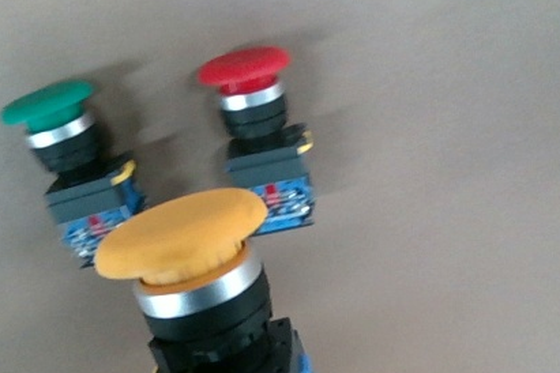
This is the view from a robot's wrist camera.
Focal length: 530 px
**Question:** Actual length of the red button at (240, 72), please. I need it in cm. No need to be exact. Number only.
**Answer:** 4

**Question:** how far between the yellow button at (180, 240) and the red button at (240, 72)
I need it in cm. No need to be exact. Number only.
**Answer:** 12

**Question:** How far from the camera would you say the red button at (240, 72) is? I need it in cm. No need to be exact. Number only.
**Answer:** 21

